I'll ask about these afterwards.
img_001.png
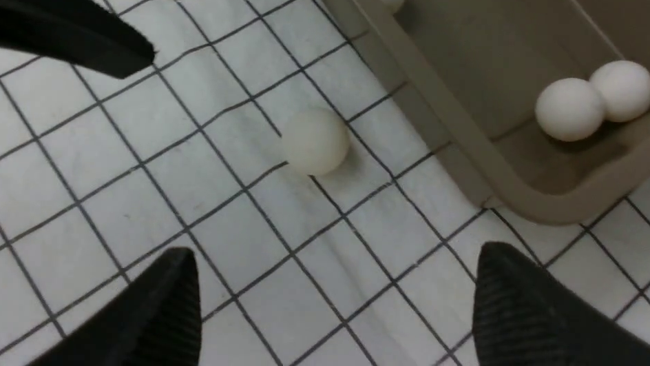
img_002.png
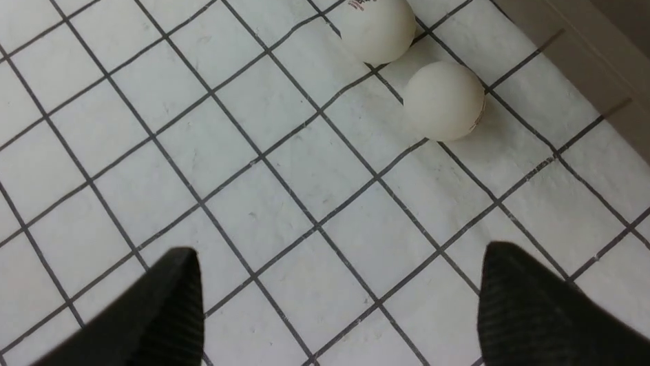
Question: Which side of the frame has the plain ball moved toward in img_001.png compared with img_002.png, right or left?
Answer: Right.

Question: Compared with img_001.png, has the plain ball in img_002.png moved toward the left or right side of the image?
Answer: Left.

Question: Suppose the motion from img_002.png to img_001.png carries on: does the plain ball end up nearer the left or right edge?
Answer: Right.

